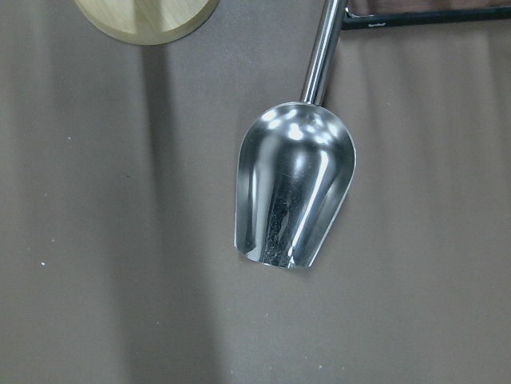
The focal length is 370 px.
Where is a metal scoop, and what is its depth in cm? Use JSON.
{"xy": [297, 155], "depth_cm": 30.8}
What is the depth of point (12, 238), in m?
0.344
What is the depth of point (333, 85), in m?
0.348
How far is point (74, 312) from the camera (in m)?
0.343
